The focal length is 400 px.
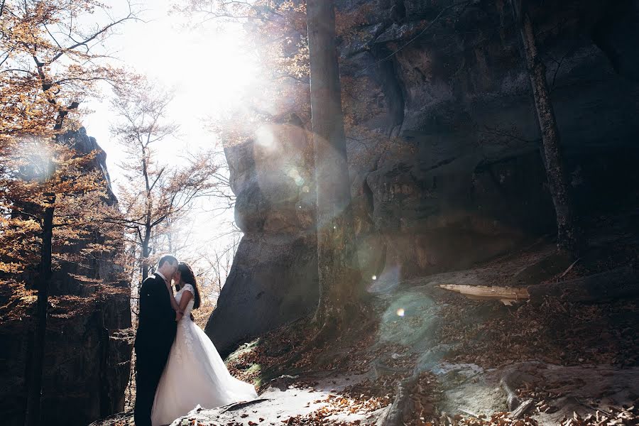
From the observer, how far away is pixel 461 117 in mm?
14289

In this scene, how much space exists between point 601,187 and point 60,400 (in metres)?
21.0

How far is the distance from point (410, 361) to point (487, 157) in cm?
801

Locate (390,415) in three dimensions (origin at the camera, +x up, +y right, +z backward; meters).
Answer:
(-1.88, 0.65, -3.67)

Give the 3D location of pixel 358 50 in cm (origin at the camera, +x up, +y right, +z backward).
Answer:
(663, 161, -1622)

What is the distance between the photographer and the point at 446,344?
5.69m

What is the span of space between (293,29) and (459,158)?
6.42 meters

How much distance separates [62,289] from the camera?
1819 cm

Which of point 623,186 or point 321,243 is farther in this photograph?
point 623,186

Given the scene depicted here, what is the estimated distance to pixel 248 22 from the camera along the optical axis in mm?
11469

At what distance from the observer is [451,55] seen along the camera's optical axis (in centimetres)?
1499

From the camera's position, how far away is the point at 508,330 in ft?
18.5

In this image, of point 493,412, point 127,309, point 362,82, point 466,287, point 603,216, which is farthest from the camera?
point 127,309

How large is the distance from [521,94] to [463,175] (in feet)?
13.5

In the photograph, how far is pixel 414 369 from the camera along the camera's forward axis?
4.94 meters

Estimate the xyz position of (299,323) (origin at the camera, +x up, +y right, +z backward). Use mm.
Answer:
(-2627, -465, -9438)

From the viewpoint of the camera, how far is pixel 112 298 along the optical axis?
61.8 ft

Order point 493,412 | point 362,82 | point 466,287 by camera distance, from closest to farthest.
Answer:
point 493,412, point 466,287, point 362,82

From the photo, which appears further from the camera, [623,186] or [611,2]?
[611,2]

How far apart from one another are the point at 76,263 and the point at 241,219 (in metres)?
8.01

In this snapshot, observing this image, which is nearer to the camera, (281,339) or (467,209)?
(281,339)

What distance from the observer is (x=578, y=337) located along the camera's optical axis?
4.99m

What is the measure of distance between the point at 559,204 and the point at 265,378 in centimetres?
670
